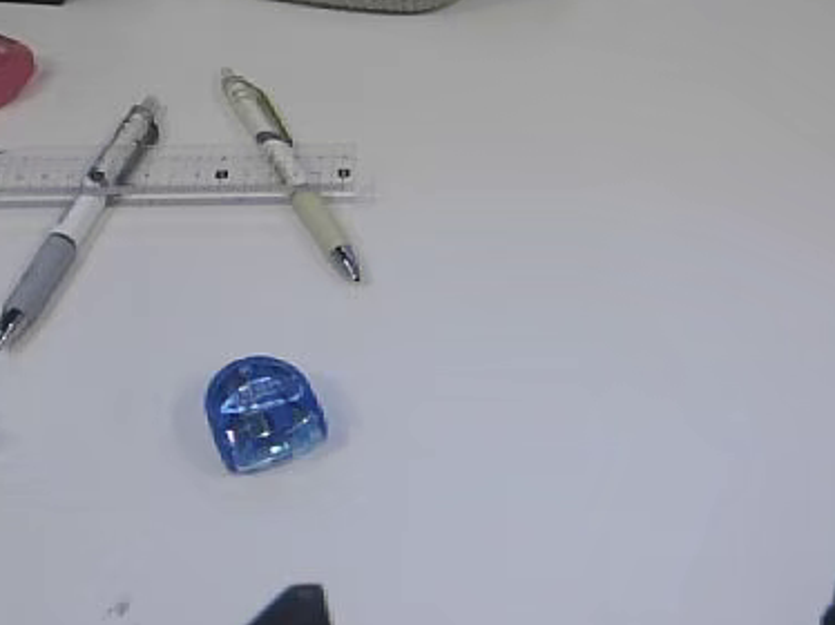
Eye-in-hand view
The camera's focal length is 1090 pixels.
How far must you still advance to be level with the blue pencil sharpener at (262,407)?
24.4 cm.

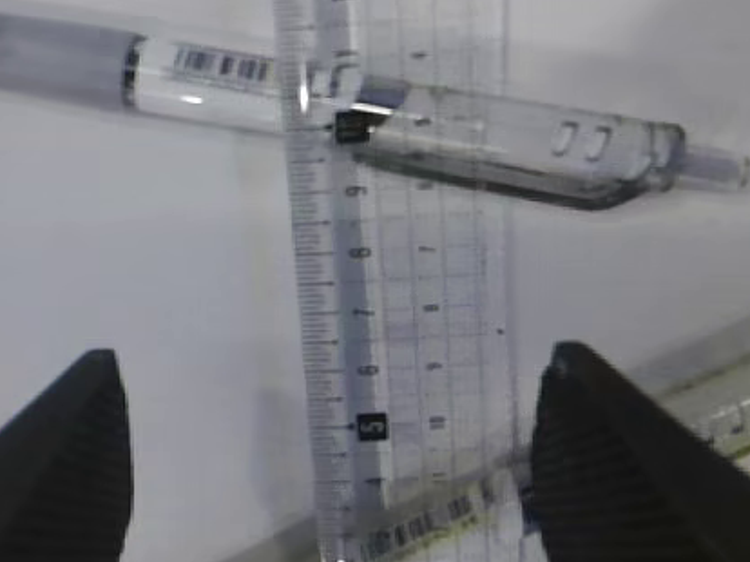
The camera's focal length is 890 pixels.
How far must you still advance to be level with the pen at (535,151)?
2.4 cm.

